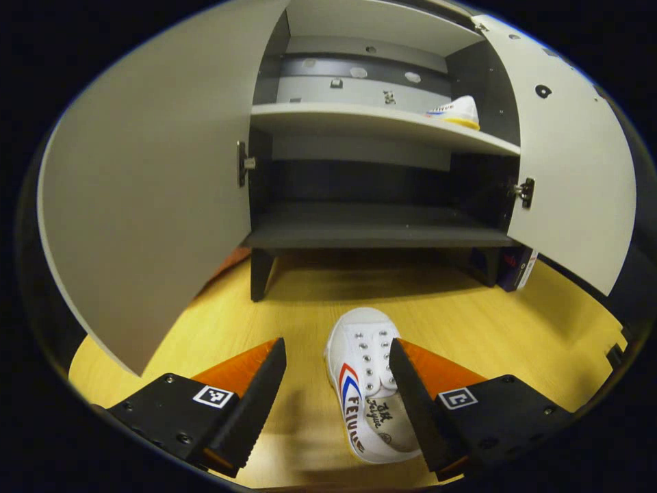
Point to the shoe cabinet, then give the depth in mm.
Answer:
(374, 226), 310 mm
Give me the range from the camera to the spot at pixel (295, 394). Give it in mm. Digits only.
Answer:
173
